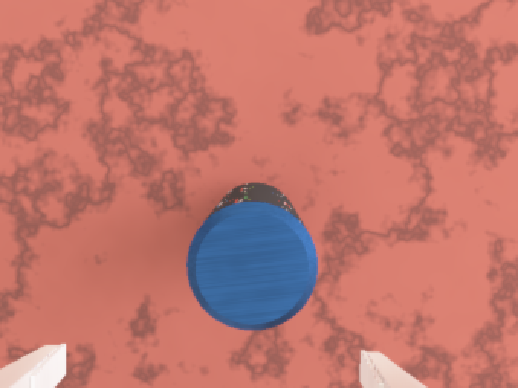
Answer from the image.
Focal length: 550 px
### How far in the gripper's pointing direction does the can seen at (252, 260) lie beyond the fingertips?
About 7 centimetres along the axis.

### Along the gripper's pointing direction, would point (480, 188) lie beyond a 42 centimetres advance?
no

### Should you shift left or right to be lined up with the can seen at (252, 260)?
Right.

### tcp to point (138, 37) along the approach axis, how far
Something like 20 centimetres.

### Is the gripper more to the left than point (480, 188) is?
yes

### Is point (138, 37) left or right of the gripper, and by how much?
For point (138, 37): 6 centimetres to the left.

